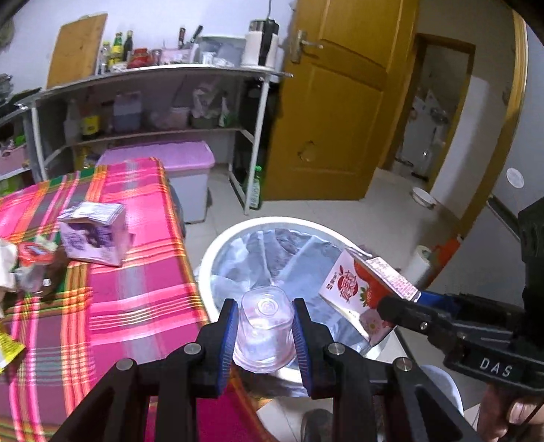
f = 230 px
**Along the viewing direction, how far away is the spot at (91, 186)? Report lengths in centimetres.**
Approximately 29.7 cm.

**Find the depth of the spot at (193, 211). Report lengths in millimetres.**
Depth: 1014 mm.

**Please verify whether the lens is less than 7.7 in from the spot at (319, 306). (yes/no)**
No

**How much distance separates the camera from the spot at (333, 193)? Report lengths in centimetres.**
Its depth is about 147.8 cm.

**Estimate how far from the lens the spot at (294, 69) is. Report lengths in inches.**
Maybe 36.4 in.

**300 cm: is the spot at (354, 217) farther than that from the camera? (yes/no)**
No

